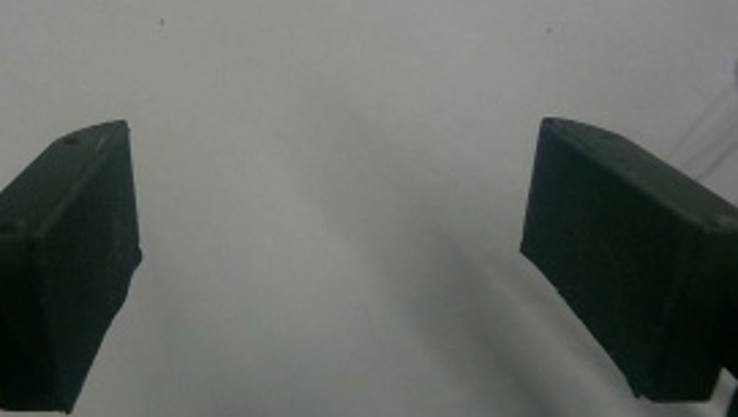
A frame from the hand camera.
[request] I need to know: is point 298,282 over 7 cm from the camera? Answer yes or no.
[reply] yes
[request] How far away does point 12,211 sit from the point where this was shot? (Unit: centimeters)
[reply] About 7.0 cm.
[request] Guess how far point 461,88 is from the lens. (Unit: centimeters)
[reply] Approximately 15.6 cm.
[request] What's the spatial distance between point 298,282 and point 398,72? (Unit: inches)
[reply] I'd say 2.4 in.
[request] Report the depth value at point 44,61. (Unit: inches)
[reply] I'd estimate 6.9 in.
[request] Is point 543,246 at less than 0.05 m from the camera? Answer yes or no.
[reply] no
